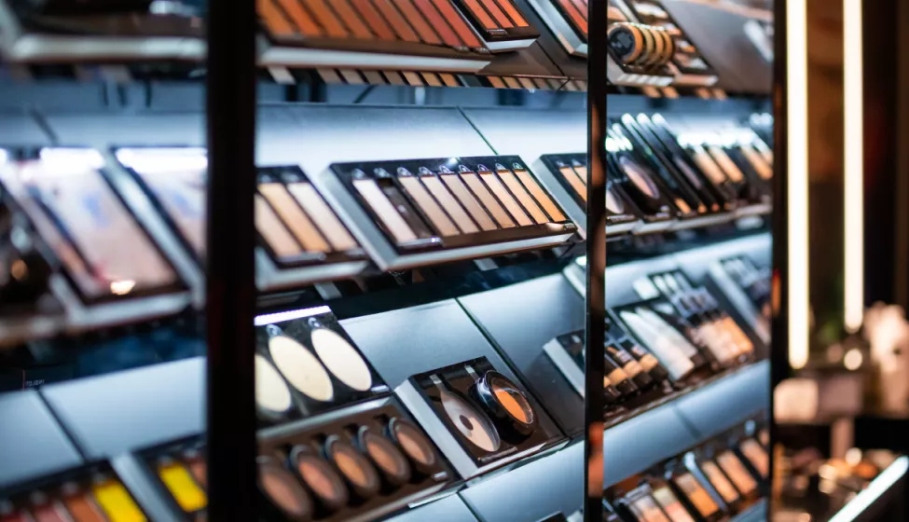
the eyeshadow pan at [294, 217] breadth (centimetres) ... 1.6
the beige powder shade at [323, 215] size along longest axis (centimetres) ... 6.3
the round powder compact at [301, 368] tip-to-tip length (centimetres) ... 6.4
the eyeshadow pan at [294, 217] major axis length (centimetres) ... 6.4
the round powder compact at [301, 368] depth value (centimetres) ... 106.0
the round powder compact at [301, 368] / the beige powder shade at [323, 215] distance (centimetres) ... 11.6
